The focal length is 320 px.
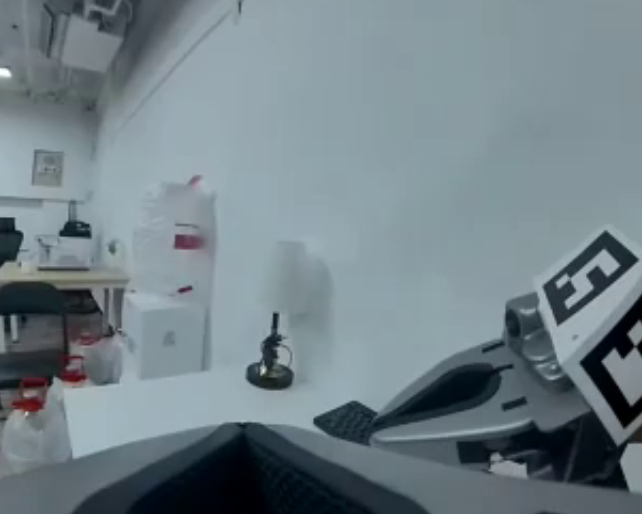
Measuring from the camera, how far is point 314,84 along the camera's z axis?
878 millimetres

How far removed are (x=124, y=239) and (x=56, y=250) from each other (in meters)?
0.571

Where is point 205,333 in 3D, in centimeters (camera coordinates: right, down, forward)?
(-47.0, 32.3, 124.7)

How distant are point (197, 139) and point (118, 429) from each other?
4.290 feet

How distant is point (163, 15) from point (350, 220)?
2488mm

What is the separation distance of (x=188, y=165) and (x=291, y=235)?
858 millimetres

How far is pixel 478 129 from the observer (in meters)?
0.585

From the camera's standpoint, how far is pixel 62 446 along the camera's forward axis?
80.9cm

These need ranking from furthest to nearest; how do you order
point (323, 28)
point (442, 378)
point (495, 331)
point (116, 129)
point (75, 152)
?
point (75, 152), point (116, 129), point (323, 28), point (495, 331), point (442, 378)

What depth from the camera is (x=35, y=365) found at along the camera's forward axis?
112.5 centimetres

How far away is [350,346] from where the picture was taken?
0.767 metres

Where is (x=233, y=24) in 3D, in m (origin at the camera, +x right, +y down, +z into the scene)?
(-0.328, -1.023, 1.197)

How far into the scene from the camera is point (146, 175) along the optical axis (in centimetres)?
196.7

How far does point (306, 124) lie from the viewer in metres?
0.901

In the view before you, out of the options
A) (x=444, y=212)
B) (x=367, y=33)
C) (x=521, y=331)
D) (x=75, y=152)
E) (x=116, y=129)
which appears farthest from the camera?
(x=75, y=152)

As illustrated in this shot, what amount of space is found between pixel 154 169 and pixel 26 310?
1.162m

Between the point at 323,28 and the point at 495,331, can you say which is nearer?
the point at 495,331

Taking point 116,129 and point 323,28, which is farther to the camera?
point 116,129

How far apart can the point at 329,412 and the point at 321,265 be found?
36.5 cm

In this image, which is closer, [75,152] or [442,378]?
[442,378]

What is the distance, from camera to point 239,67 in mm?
1153

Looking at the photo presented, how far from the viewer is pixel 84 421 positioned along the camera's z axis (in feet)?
1.512

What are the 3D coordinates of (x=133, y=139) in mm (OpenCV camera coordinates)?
(-1523, -1020, 2299)
